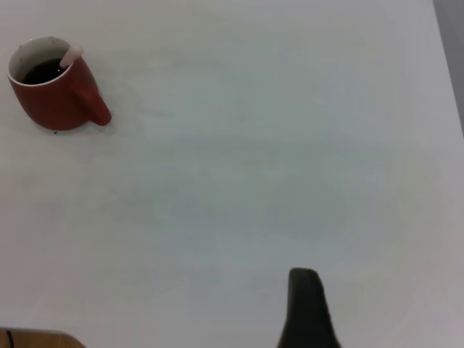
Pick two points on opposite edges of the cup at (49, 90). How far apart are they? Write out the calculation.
Actual span ≈ 9.6 cm
Edge pixels: (21, 105), (90, 71)
Span in pixels = √((90 - 21)² + (105 - 71)²) = 77 px
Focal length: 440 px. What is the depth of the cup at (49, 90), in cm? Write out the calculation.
Depth = focal length · actual span / span in pixels = 440 · 9.6 / 77 = 54.9 cm
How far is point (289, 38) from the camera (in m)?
0.655
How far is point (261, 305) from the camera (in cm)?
46.8
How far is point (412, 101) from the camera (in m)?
0.599
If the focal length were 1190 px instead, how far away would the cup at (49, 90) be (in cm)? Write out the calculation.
Depth = focal length · actual span / span in pixels = 1190 · 9.6 / 77 = 148.4 cm
